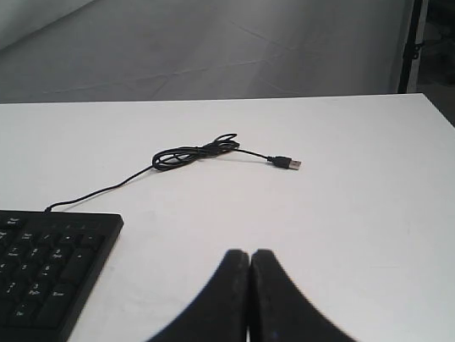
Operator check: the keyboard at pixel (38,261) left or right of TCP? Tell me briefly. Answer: Left!
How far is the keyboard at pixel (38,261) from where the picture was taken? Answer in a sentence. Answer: The depth is 34.8 cm.
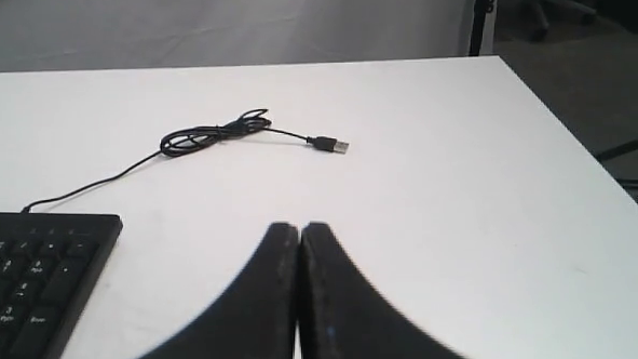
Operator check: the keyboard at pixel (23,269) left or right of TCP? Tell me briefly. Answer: Left!
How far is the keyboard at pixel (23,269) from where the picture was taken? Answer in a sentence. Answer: The depth is 35.2 cm.
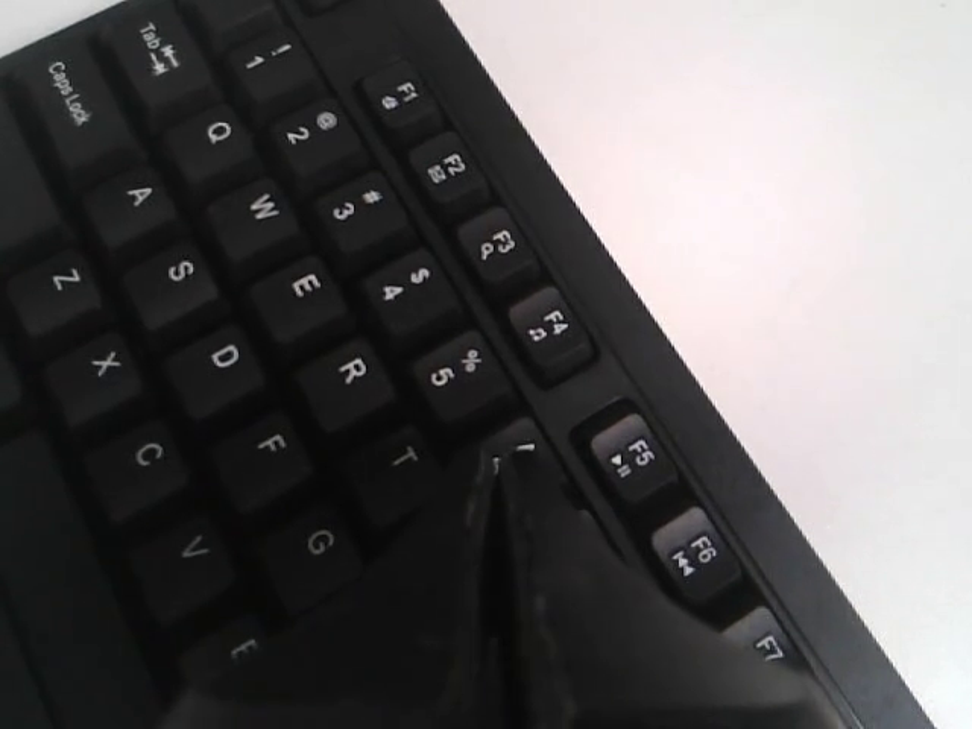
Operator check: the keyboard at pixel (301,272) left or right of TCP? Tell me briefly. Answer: Left!
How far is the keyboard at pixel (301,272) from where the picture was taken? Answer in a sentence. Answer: The depth is 14.2 cm.
